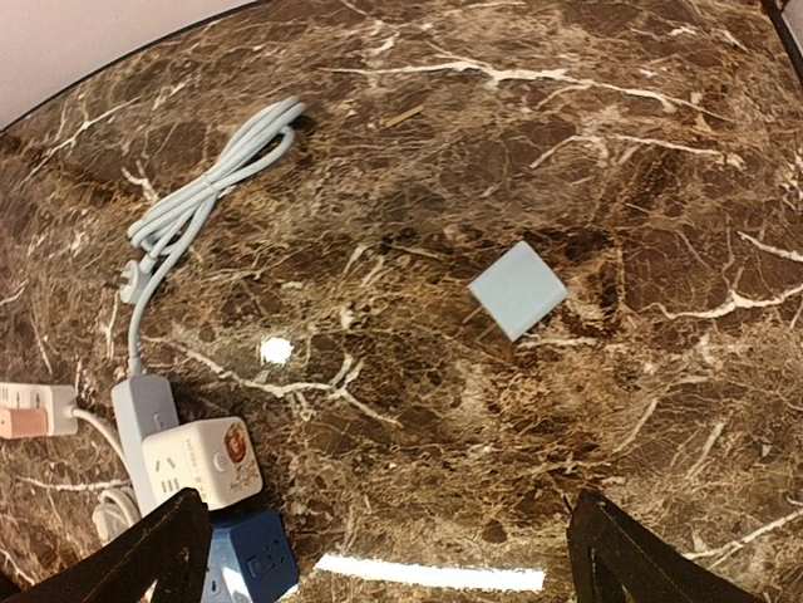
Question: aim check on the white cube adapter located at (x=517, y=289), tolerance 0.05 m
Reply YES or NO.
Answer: NO

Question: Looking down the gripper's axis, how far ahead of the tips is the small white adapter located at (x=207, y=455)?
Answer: 0.109 m

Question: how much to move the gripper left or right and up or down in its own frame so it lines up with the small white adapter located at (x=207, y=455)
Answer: left 0.111 m and down 0.097 m

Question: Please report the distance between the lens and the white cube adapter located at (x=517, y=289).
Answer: 0.232 m

